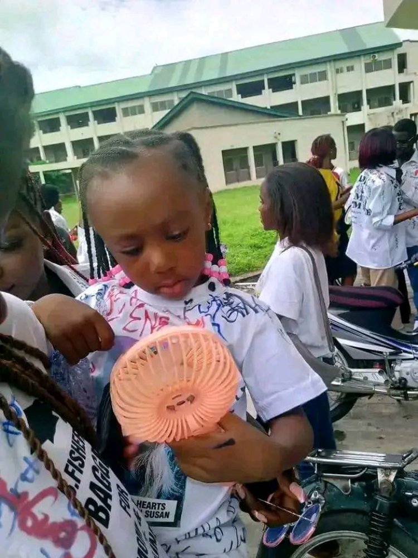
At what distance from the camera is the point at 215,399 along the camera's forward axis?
69cm

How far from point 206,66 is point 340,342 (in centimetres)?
2634

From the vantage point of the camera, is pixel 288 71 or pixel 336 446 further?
pixel 288 71

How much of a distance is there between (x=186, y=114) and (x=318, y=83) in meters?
10.2

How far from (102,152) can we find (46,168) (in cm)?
140

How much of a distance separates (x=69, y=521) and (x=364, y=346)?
8.78 ft

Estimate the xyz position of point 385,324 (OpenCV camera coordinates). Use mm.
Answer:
(1139, 292, 3020)

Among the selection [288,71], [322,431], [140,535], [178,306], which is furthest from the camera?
[288,71]

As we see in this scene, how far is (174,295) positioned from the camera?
95 cm

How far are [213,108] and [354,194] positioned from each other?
18.5m

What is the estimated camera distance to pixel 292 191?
227cm

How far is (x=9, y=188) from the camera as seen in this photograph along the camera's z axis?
586 mm

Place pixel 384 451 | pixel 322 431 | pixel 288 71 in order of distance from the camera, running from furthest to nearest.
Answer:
pixel 288 71, pixel 384 451, pixel 322 431

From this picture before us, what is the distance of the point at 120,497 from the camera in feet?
2.42

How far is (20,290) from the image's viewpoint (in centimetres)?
124

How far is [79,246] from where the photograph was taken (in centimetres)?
320

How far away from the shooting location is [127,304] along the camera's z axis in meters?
1.02

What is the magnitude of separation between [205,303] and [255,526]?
6.27ft

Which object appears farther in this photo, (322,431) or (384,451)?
(384,451)

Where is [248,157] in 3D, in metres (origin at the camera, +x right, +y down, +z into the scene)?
(1.81, -5.58, 21.58)

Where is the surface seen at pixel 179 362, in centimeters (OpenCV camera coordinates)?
(-4, 12, 67)

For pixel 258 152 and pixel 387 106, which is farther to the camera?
pixel 387 106

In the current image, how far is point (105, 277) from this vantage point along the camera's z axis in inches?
44.9
